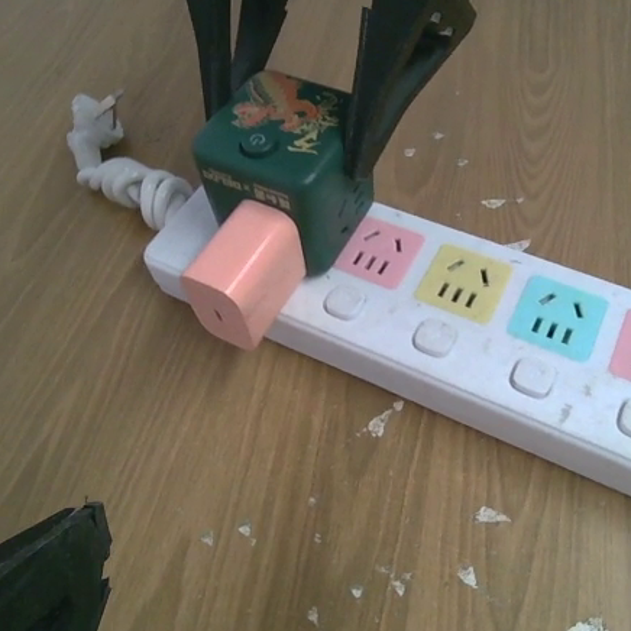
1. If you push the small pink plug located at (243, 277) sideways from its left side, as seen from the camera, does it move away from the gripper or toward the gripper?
toward the gripper
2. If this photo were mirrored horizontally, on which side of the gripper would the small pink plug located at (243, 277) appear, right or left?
right
